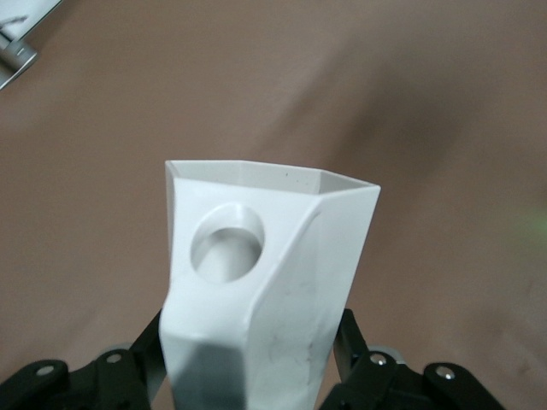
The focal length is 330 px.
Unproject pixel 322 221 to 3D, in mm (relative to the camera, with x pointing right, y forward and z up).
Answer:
(15, 108, -4)

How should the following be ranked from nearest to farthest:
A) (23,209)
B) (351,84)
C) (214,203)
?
1. (214,203)
2. (23,209)
3. (351,84)

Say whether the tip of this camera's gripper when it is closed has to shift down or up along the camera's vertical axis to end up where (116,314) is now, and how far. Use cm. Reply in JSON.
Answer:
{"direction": "down", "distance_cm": 10.5}

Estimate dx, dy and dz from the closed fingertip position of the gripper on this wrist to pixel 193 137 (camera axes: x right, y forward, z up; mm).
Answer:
(-127, 386, 181)

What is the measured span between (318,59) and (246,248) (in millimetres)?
563

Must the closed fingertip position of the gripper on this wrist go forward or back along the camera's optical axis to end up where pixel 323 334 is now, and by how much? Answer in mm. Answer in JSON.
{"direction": "back", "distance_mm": 30}

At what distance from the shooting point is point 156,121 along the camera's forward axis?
54.3 cm

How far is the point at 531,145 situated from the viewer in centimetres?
63.4

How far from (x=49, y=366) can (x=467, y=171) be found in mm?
676

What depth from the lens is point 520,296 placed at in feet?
2.011

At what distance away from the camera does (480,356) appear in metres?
0.595

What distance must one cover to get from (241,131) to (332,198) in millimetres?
477

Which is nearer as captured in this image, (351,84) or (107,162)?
(107,162)

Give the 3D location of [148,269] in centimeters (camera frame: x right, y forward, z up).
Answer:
(-20.5, 52.8, -9.7)

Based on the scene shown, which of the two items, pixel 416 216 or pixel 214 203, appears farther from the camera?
pixel 416 216

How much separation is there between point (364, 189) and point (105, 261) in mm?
510

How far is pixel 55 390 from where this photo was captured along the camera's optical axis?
9.9 centimetres

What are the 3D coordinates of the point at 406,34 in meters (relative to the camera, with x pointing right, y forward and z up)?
(0.243, 0.613, 0.325)

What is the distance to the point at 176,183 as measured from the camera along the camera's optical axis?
4.12 inches

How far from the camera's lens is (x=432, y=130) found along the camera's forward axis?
0.608 meters

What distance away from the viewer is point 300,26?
58.7 centimetres

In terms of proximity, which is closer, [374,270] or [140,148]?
[140,148]

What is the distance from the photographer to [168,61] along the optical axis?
55.2 centimetres

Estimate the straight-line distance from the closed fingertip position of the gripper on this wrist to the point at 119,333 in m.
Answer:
0.445

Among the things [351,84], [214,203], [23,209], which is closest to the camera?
[214,203]

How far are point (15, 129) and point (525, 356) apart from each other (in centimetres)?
95.9

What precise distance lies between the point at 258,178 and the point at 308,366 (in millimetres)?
112
